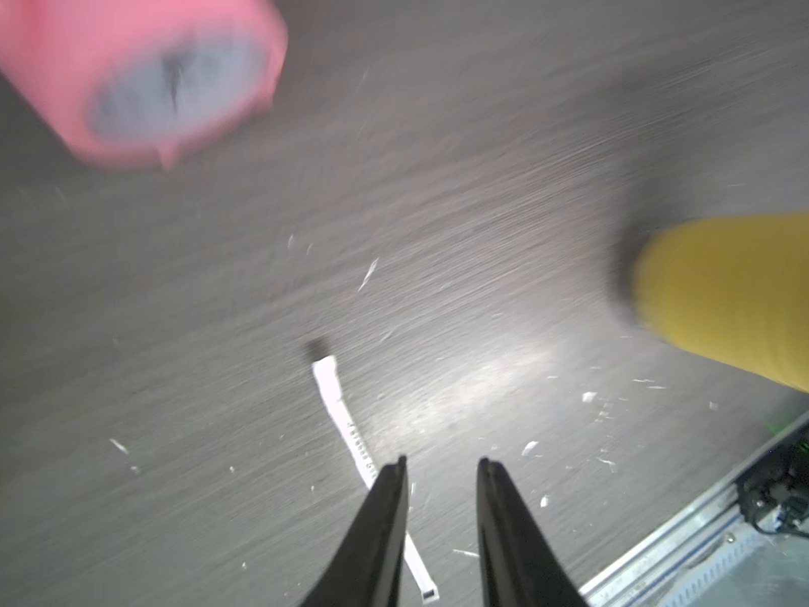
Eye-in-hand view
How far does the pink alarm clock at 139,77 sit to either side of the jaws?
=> Left 12.1 cm.
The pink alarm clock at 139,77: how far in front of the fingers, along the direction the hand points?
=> 9.7 cm.
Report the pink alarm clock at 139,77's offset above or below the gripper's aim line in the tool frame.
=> Up 9.9 cm.
